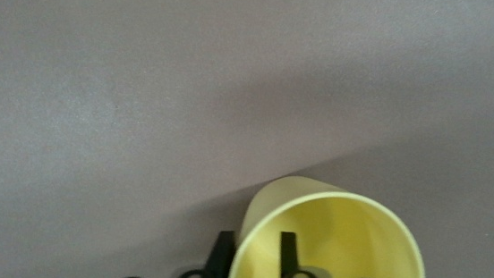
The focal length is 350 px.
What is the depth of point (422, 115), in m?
0.21
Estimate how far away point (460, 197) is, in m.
0.22
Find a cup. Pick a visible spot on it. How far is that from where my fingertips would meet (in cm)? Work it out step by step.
Where the fingertips would meet: at (256, 266), depth ≈ 16.4 cm
Cup: at (347, 230), depth ≈ 18.6 cm
Ahead = object depth - fingertip depth = 18.6 - 16.4 = 2.2 cm
Right of the fingertips ≈ 4.7 cm
Down from the fingertips ≈ -1.1 cm
Total distance = sqrt(ahead^2 + right^2 + down^2) = sqrt(2.2^2 + 4.7^2 + (-1.1)^2) = 5.3 cm
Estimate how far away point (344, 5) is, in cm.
20.2
